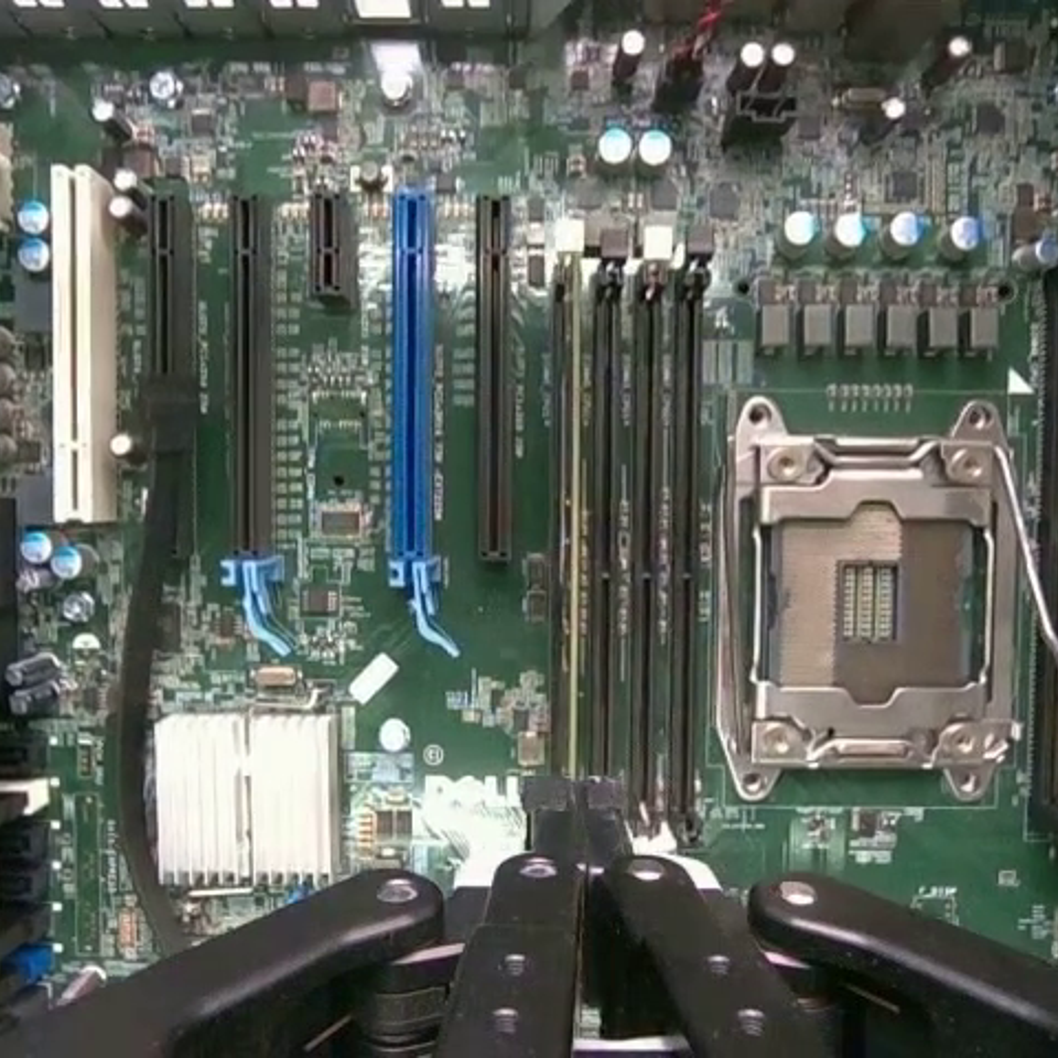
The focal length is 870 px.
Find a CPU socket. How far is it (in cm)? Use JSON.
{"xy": [867, 549], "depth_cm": 21.9}
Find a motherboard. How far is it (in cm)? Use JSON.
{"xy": [697, 406], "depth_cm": 22.0}
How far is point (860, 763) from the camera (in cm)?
21.9
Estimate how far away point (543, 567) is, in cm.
22.3
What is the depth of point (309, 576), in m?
0.224
